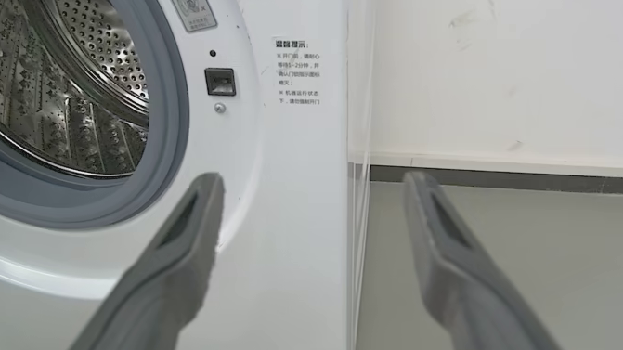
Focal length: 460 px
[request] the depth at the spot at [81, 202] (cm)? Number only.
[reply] 46.5
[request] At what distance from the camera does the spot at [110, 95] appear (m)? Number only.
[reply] 0.812
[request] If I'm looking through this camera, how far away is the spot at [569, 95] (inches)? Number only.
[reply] 34.6
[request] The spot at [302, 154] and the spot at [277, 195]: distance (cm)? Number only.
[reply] 4.7
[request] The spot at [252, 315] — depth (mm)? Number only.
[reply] 470
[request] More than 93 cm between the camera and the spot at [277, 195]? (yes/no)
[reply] no
